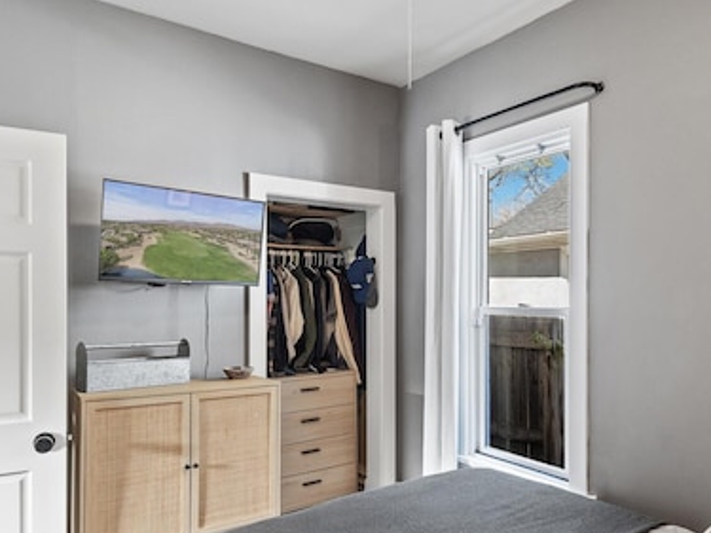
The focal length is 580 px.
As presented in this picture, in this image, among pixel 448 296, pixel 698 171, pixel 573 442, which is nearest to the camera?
pixel 698 171

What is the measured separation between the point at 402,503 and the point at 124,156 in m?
1.93

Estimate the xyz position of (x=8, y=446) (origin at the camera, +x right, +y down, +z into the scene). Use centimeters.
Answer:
(-123, 65, 215)

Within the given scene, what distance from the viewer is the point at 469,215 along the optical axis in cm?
297

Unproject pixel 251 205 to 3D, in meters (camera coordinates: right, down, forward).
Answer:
(-0.47, -0.27, 2.74)

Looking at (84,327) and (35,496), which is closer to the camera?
(35,496)

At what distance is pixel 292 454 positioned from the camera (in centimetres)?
334

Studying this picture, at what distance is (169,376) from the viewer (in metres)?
2.49

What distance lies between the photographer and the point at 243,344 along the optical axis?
297cm

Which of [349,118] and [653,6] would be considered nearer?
[653,6]

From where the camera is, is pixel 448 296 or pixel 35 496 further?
pixel 448 296

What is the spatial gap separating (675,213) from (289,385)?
2237 millimetres

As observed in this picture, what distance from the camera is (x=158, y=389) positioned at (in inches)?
95.2

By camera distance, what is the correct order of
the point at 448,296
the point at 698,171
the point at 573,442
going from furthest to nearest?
the point at 448,296, the point at 573,442, the point at 698,171

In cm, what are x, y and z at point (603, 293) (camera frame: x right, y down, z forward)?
(100, 11, 224)

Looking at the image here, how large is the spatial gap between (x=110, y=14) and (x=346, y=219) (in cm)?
181

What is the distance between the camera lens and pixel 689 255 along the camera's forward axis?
1.95m

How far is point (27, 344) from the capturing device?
87.1 inches

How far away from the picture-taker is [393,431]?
10.9ft

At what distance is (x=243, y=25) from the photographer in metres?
2.87

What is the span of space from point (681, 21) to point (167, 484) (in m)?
2.65

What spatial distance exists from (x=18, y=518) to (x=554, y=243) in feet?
7.89

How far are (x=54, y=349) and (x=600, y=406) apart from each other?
212 cm
